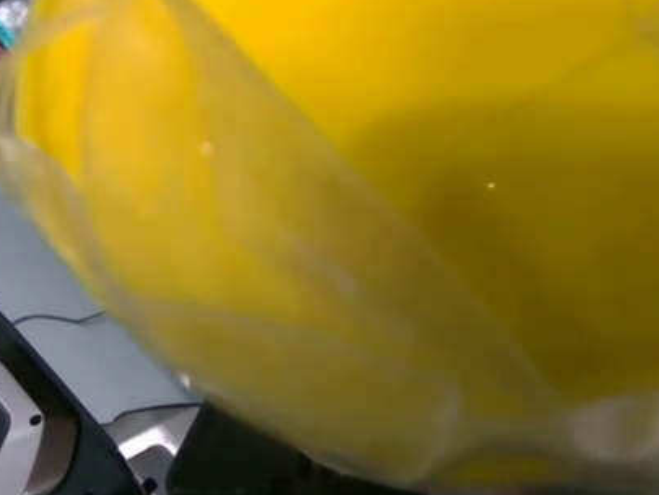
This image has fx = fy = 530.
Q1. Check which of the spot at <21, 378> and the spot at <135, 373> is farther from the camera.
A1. The farther one is the spot at <135, 373>.

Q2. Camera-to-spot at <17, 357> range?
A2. Roughly 40 centimetres from the viewpoint.

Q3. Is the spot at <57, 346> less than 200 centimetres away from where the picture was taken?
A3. yes

